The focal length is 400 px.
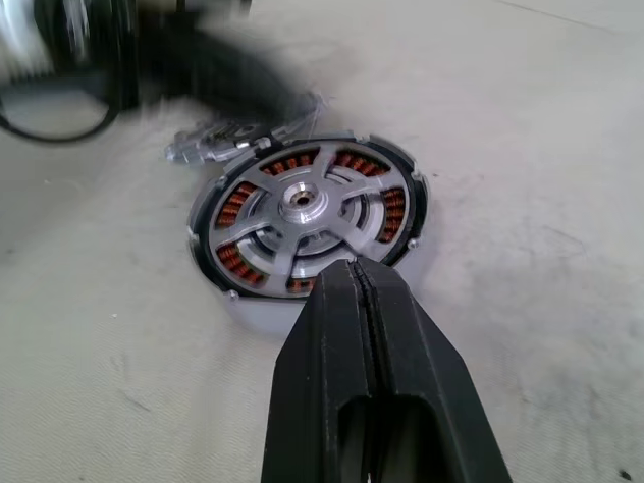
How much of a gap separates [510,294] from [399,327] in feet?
0.301

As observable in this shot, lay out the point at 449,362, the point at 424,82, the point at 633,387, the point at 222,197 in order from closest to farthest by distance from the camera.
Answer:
the point at 449,362 < the point at 633,387 < the point at 222,197 < the point at 424,82

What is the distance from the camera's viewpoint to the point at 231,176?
0.164m

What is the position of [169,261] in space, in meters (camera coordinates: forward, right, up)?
(0.176, -0.067, -0.009)

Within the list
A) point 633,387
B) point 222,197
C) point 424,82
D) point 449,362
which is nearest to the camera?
point 449,362

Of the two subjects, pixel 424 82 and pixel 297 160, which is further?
pixel 424 82

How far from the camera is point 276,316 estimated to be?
14.2cm

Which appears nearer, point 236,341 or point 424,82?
point 236,341

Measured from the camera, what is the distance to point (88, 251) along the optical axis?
0.188m

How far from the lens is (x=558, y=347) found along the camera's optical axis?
0.128 meters

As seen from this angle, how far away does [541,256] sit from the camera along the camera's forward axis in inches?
5.88

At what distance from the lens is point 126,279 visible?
0.568 ft

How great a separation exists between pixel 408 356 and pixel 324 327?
0.047 ft

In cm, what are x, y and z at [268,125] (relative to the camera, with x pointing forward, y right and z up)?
(17.2, -2.3, 5.0)

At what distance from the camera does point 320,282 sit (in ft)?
0.263

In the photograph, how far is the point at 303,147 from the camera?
17.0 cm

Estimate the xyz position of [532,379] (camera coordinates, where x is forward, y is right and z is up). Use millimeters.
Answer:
(124, 65, -43)

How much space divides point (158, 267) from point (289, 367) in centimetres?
12.8

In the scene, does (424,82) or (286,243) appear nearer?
(286,243)

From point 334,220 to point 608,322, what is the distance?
9.7 centimetres

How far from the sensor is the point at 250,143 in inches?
6.86

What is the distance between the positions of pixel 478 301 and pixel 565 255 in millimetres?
38

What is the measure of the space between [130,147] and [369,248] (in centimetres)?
16.8
